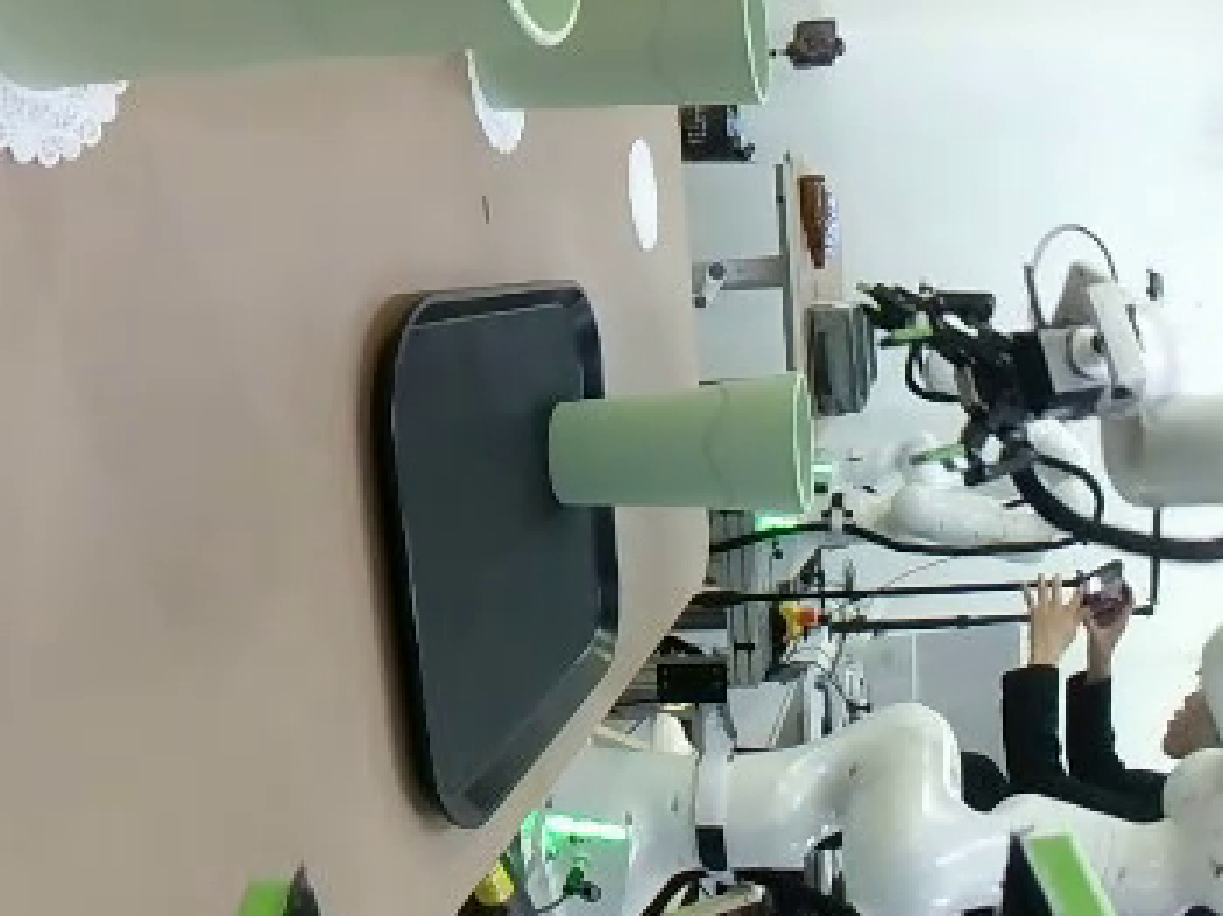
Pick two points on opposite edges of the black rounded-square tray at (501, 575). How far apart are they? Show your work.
True span: about 26.5 cm
Opposite edges: (479, 292), (517, 777)
Span in pixels = sqrt((517 - 479)^2 + (777 - 292)^2) = 486 px
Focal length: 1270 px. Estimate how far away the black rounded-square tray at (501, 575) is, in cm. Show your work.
Depth = focal length * true span / span in pixels = 1270 * 26.5 / 486 = 69.2 cm
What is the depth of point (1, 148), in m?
0.31
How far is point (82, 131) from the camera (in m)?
0.35
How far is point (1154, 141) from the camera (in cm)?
353.1
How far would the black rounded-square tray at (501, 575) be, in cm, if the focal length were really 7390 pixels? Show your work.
Depth = focal length * true span / span in pixels = 7390 * 26.5 / 486 = 403.0 cm
